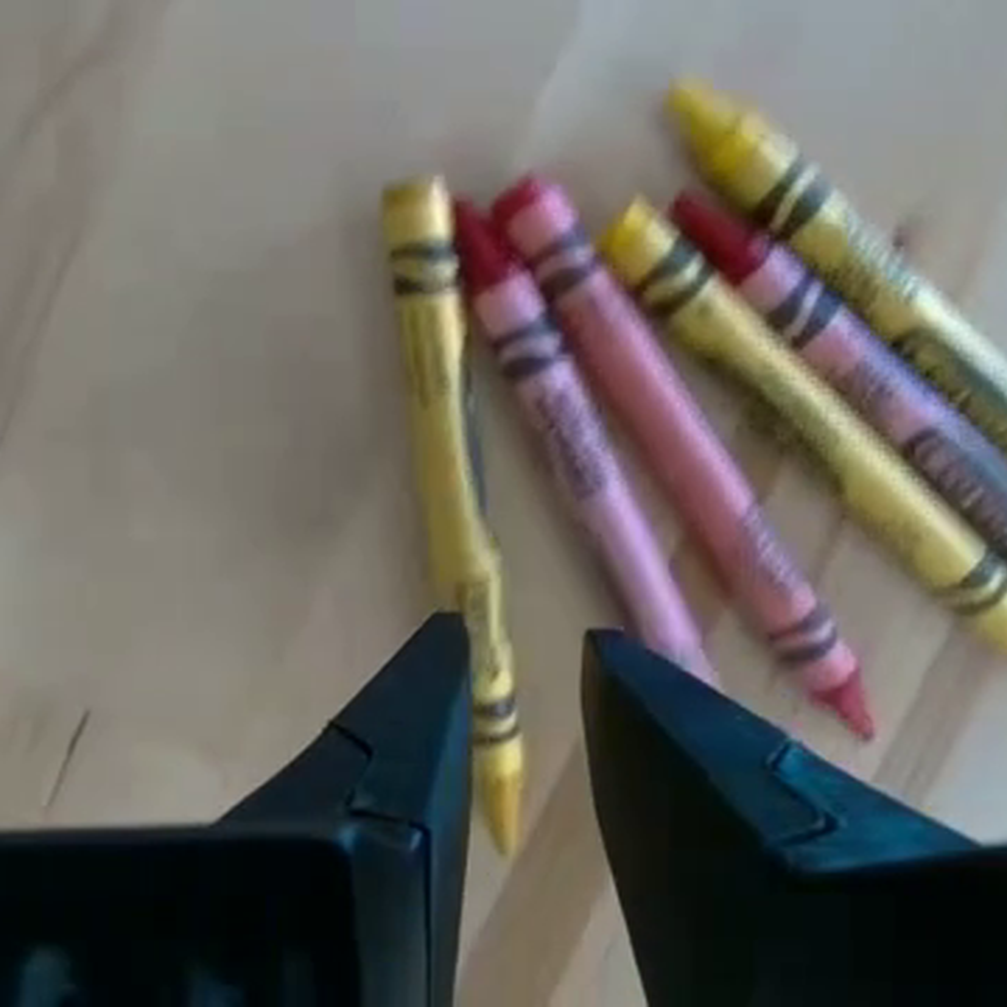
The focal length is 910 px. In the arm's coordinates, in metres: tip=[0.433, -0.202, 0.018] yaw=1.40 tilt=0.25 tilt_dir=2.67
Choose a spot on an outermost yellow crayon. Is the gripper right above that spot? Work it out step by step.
Outermost yellow crayon: pixel (418, 200)
Going straight down, the gripper lands at: (525, 619)
Offset right in the image: about -0.016 m
Offset up in the image: about 0.056 m
Image right, in the arm's axes = (cos(yaw), sin(yaw)) = (cos(1.40), sin(1.40)) = (0.170, 0.985)
Image up, in the arm's axes = (-sin(yaw), cos(yaw)) = (-0.985, 0.170)
Move = offset right * image right + offset up * image up = -0.016 * (0.170, 0.985) + 0.056 * (-0.985, 0.170) = (-0.058, -0.006) m
Goal = tip + move = (0.433, -0.202) + (-0.058, -0.006) = (0.375, -0.208) m
Distance to move = sqrt((-0.058)^2 + (-0.006)^2) = 0.058 m
Lined up (within 0.02 m)? 0.058 >= 0.02, so no
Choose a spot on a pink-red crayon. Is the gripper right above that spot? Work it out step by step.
Pink-red crayon: pixel (616, 348)
Going straight down, the gripper lands at: (525, 619)
Offset right in the image: about 0.010 m
Offset up in the image: about 0.037 m
Image right, in the arm's axes = (cos(yaw), sin(yaw)) = (cos(1.40), sin(1.40)) = (0.170, 0.985)
Image up, in the arm's axes = (-sin(yaw), cos(yaw)) = (-0.985, 0.170)
Move = offset right * image right + offset up * image up = 0.010 * (0.170, 0.985) + 0.037 * (-0.985, 0.170) = (-0.035, 0.016) m
Goal = tip + move = (0.433, -0.202) + (-0.035, 0.016) = (0.398, -0.186) m
Distance to move = sqrt((-0.035)^2 + 0.016^2) = 0.038 m
Lined up (within 0.02 m)? 0.038 >= 0.02, so no
